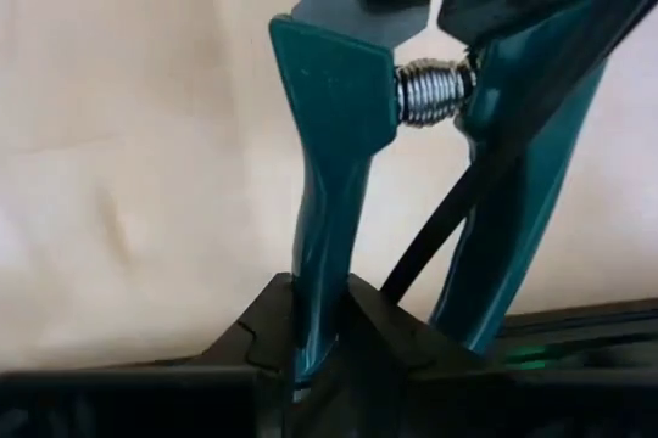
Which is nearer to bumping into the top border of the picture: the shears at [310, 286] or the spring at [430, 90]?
the spring
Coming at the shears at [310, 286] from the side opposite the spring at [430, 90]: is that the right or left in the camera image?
left
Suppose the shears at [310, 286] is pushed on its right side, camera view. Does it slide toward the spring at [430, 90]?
no
